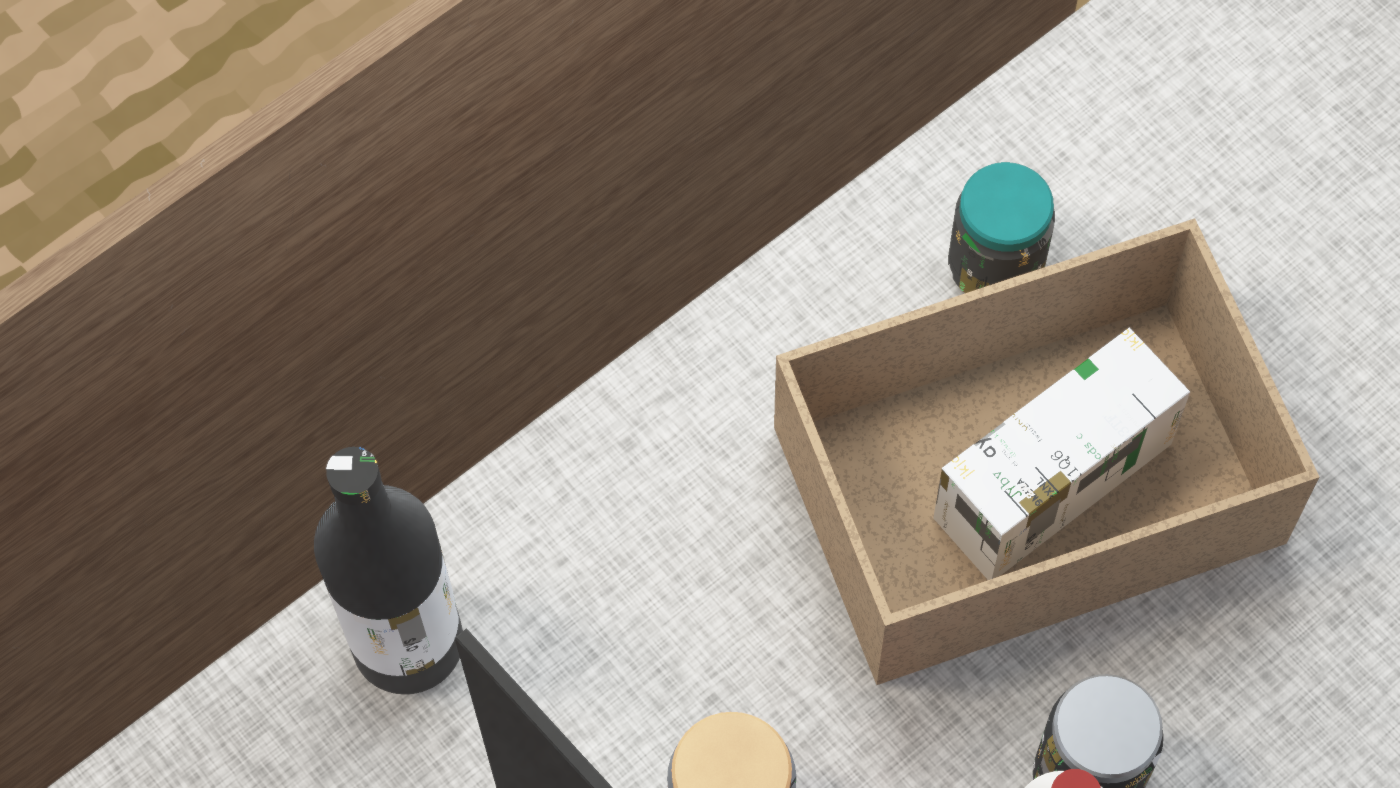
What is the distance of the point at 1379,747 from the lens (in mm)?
1870

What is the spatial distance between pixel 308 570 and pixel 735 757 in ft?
2.61

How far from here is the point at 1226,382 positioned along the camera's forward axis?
6.311ft

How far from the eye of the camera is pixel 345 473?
1633mm

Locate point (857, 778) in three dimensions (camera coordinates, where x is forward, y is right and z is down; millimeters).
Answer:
(1866, 104, 254)

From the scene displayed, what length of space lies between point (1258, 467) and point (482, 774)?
563mm

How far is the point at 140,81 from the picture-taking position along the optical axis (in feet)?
9.32

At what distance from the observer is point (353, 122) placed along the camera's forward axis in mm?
1925

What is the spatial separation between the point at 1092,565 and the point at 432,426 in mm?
762

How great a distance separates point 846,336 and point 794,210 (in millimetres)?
753

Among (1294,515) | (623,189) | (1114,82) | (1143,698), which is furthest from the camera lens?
(623,189)

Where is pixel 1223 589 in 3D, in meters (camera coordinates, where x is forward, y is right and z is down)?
(1.917, 0.356, 0.133)

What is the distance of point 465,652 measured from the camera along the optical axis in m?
1.44

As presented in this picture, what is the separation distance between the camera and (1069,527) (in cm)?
193.3

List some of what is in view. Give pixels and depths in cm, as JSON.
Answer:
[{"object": "jar", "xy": [1000, 226], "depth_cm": 192.3}]

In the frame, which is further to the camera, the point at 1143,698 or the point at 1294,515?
the point at 1294,515

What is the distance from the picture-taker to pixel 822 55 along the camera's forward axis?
2385 mm

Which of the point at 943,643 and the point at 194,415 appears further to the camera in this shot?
the point at 194,415
